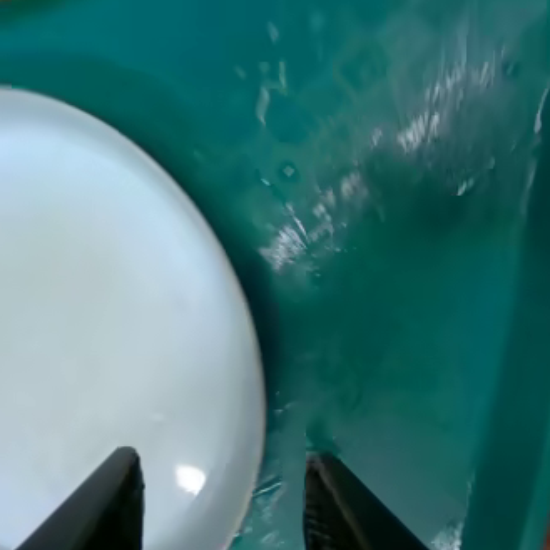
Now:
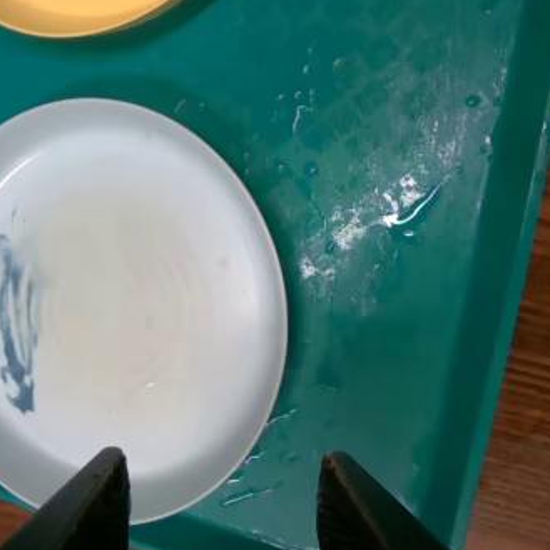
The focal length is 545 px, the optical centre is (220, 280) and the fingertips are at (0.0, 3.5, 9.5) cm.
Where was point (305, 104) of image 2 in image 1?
[274, 82]
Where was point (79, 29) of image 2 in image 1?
out of view
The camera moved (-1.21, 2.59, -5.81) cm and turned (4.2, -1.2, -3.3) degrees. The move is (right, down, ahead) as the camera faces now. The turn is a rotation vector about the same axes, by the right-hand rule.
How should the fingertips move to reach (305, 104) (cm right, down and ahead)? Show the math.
Same point in image 1: (274, 82)
Lens distortion: small
Corrected for the turn = (274, 82) rotated by (-4.2, 1.2, 3.3) degrees = (294, 129)
Disparity in y = 129 - 104 = 25 px
Pixels from centre = 129 - 280 = -151 px
Depth = (focal length * move down - pixels from centre * move ahead) / disparity = (545 * 2.59 - (-151) * (-5.81)) / 25 = (1411.55 - 877.31) / 25 = 534.24 / 25 = 21.4 cm
Right of the camera = (x - centre x) * depth / focal length = (305 - 220) * 21.4 / 545 = 3.3 cm
Down from the camera = (y - centre y) * depth / focal length = (104 - 280) * 21.4 / 545 = -6.9 cm
Offset = (right, down, depth) - fingertips = (3.3, -6.9, 21.4) - (0.0, 3.5, 9.5) = (3.3, -10.4, 11.9) cm
Between the fingers? no
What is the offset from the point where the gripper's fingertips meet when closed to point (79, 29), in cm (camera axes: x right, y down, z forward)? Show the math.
Same point in image 1: out of view, so can't triangulate
Estimated depth: about 24.0 cm
Right of the camera: about -6.3 cm
Down from the camera: about -11.2 cm
Offset = (right, down, depth) - fingertips = (-6.3, -11.2, 24.0) - (0.0, 3.5, 9.5) = (-6.3, -14.7, 14.5) cm
Between the fingers? no
